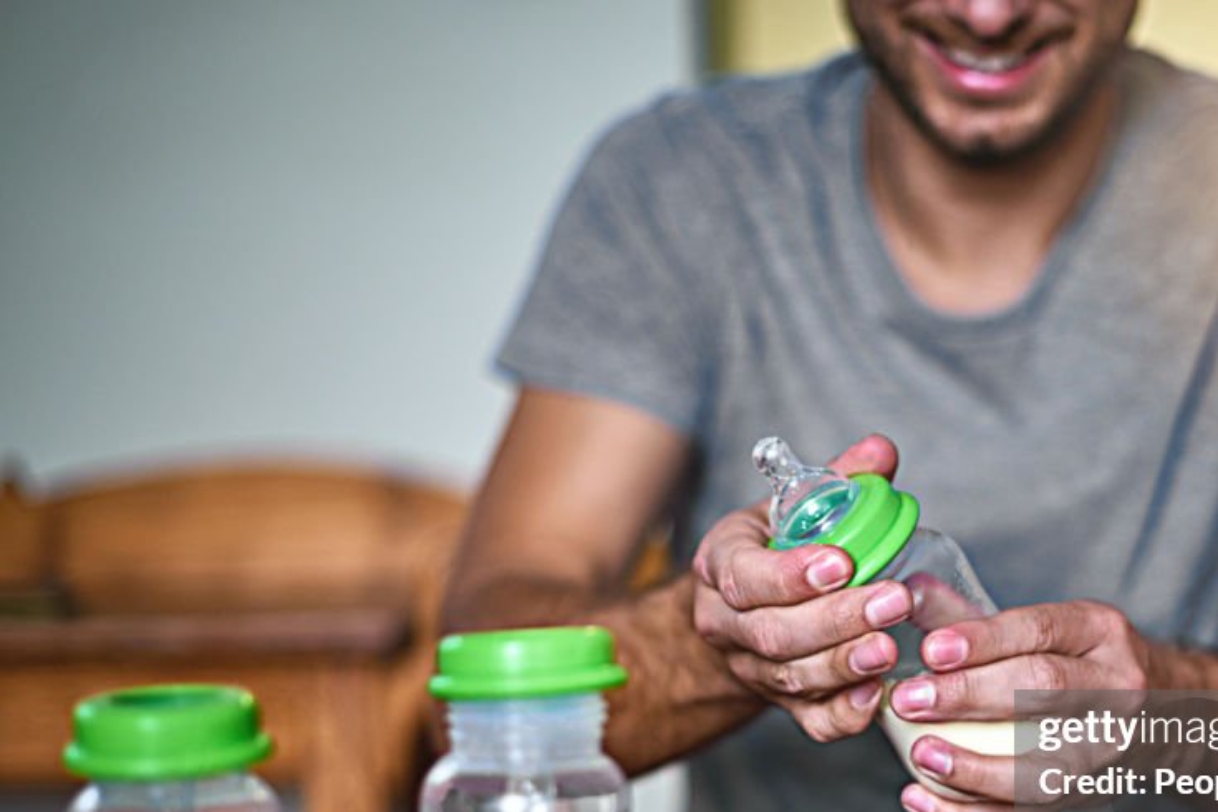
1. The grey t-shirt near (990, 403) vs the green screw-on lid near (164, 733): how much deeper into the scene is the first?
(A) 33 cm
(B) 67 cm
(B) 67 cm
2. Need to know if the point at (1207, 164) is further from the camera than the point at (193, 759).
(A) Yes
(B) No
(A) Yes
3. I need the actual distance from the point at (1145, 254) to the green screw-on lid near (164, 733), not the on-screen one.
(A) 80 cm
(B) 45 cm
(A) 80 cm
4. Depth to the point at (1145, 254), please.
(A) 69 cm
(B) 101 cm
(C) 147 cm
(C) 147 cm
